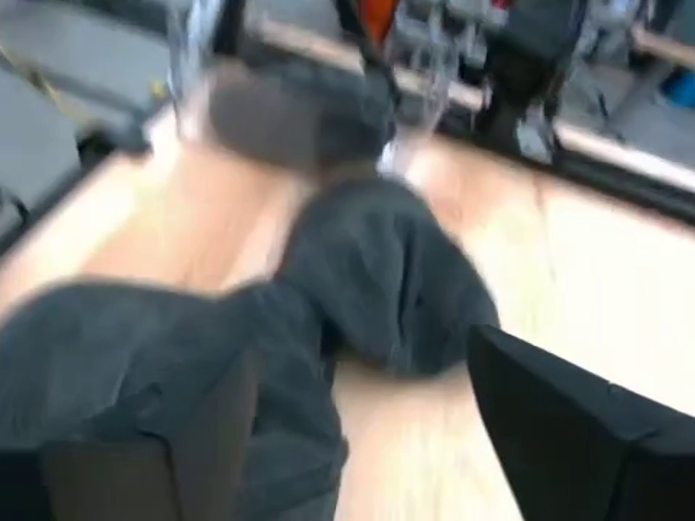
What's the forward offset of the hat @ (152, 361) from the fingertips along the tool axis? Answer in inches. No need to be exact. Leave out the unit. 5
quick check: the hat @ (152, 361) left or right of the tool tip left
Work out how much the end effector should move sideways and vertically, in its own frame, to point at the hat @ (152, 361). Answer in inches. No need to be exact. left 4 / down 3
